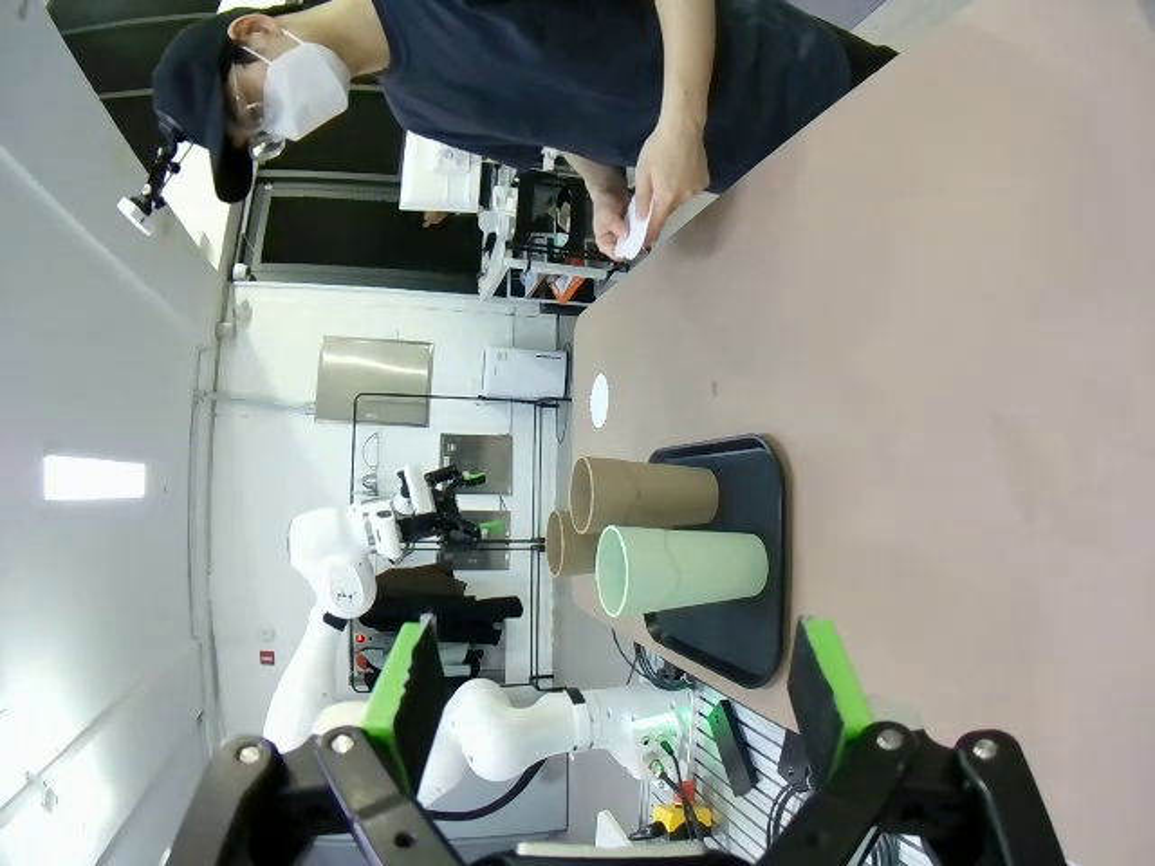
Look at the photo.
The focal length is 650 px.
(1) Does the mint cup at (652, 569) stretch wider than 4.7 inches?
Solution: no
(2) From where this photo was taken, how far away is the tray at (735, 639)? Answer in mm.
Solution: about 685 millimetres
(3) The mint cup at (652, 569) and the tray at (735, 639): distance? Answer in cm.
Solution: about 17.9 centimetres
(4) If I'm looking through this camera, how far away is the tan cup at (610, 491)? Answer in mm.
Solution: about 681 millimetres
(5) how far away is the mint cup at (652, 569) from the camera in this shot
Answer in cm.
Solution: about 58.2 centimetres
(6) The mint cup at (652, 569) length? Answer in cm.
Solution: about 17.4 centimetres
